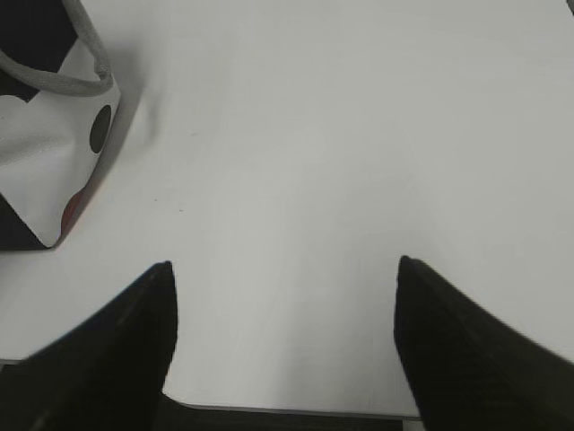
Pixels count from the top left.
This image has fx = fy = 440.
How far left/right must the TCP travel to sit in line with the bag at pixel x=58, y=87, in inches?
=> 6.7 in left.
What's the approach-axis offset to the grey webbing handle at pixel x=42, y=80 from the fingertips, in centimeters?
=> 24.5 cm.
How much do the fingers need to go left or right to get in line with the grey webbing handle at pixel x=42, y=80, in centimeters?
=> 17.7 cm left.
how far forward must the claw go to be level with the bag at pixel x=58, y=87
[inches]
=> 9.9 in.
